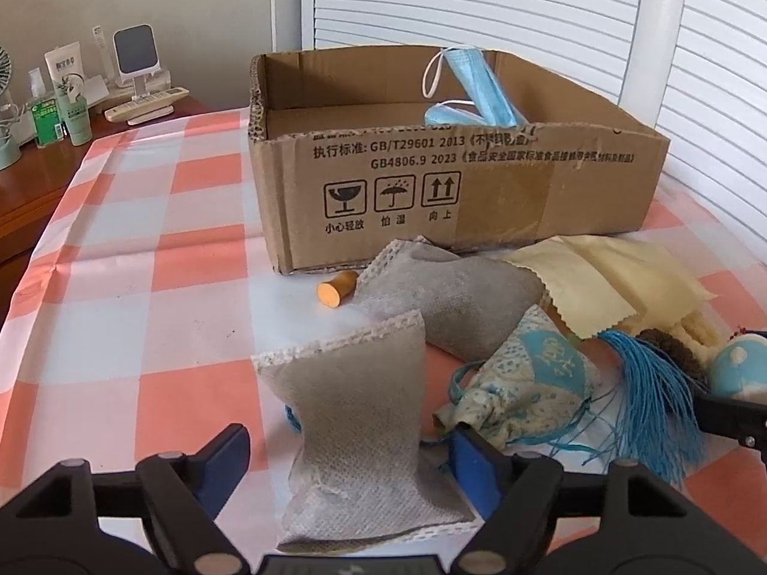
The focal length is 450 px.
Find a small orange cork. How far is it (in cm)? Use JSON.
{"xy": [335, 290], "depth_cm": 20.5}
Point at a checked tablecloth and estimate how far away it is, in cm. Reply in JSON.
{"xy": [127, 344], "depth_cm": 19.3}
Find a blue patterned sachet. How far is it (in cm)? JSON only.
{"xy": [531, 386], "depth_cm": 14.6}
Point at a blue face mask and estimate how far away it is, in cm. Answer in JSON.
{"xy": [476, 91], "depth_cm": 26.3}
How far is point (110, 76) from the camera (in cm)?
60.7
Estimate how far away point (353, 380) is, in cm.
13.1
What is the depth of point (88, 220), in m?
0.266
